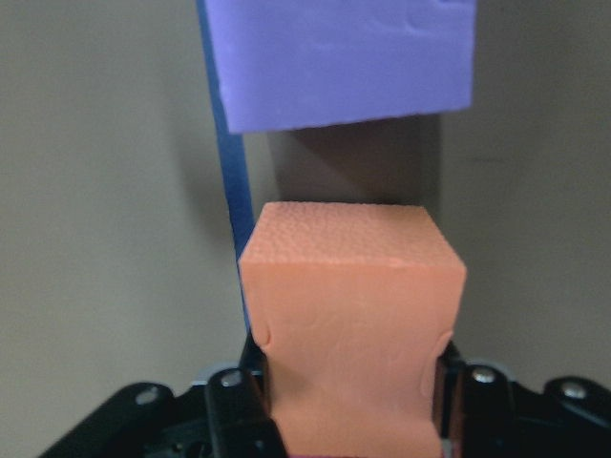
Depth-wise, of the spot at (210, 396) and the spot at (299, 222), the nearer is the spot at (210, 396).
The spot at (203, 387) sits 10.7 cm from the camera.
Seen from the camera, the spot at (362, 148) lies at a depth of 17.1 cm.
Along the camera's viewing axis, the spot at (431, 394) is 13.1 cm out.
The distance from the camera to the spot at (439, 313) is 12.1 cm.
